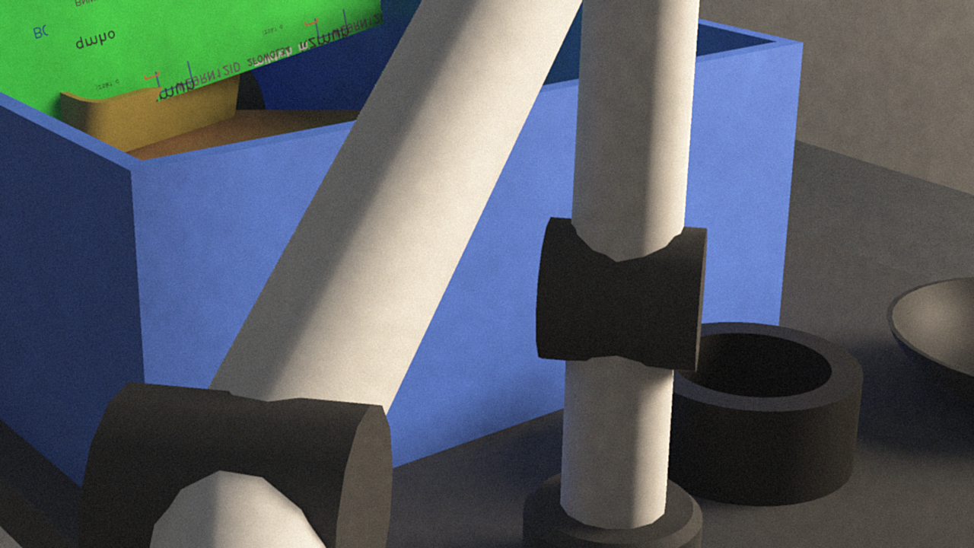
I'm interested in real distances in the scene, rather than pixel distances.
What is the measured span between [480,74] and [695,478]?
13.33 inches

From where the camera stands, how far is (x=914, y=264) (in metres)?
3.342

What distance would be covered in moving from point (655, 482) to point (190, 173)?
224 millimetres

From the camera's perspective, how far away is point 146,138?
0.998m

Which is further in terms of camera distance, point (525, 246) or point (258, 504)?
point (525, 246)

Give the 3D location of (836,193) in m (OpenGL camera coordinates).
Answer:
(0.835, 0.192, -3.795)

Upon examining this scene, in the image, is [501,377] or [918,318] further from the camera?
[918,318]

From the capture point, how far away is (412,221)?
1.360 ft

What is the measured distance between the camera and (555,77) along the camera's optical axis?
100.8 centimetres

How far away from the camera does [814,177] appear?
12.840 ft

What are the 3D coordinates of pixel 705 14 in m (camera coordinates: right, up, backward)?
(0.606, 0.723, -4.418)

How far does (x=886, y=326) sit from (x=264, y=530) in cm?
65.2

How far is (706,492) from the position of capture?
2.393 ft

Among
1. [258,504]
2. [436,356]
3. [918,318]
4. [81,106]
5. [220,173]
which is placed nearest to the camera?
[258,504]

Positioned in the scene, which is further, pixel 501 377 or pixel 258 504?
pixel 501 377

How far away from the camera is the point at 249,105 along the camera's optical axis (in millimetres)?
1150

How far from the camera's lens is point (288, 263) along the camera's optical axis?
1.343ft

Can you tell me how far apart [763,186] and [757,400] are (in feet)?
0.618

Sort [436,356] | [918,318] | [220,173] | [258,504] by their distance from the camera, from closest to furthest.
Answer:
1. [258,504]
2. [220,173]
3. [436,356]
4. [918,318]

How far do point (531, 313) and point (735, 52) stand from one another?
0.593 ft

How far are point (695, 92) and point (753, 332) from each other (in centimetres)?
12.7

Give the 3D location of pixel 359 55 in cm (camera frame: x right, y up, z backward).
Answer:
(-9.4, 16.1, -117.4)

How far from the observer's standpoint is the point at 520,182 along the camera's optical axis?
755 millimetres
